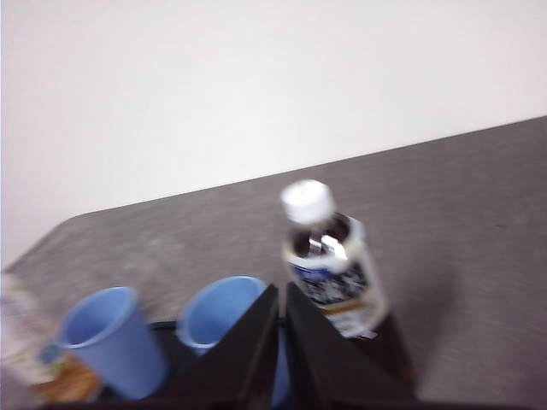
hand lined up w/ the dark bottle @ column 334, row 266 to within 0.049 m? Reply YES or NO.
NO

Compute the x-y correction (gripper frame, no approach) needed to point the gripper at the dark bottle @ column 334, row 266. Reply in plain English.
In gripper coordinates, pointing the fingers straight at the dark bottle @ column 334, row 266 calls for a shift of 0.034 m to the right and 0.055 m down.

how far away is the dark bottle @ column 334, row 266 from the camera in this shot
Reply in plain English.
The camera is 0.247 m from the dark bottle @ column 334, row 266.

